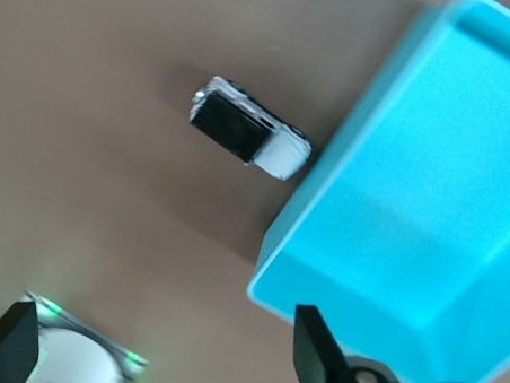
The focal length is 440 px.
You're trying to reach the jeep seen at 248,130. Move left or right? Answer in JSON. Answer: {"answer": "right"}
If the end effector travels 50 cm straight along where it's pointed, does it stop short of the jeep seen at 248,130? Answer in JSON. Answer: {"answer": false}
